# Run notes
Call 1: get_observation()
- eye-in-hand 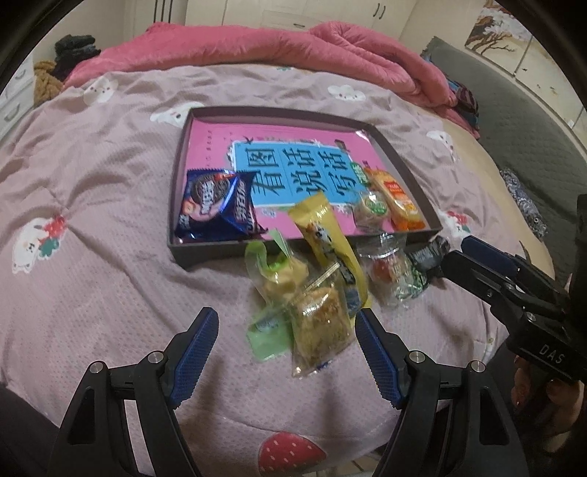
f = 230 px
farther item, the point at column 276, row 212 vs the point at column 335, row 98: the point at column 335, row 98
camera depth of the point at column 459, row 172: 40.7 centimetres
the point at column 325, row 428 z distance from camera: 13.7 centimetres
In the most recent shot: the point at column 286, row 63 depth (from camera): 53.8 centimetres
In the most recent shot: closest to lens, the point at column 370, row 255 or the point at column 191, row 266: the point at column 191, row 266
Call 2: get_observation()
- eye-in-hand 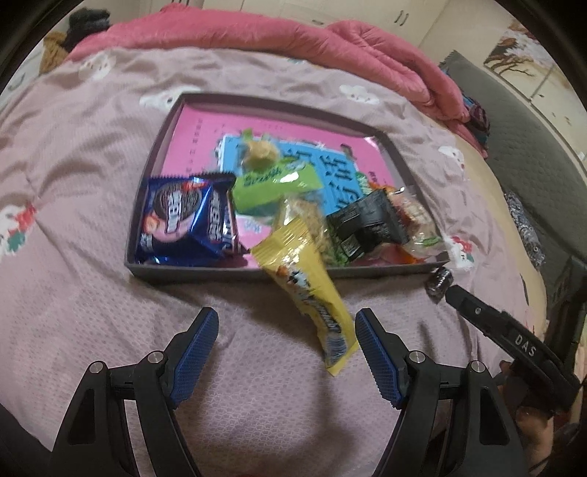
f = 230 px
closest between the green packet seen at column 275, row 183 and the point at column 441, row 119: the green packet seen at column 275, row 183
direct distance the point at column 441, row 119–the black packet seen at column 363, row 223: 117.1 centimetres
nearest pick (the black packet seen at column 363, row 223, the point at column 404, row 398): the point at column 404, row 398
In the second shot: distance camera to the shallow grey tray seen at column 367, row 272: 17.7 centimetres
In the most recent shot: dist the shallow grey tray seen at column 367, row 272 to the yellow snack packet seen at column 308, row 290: 7.4 centimetres
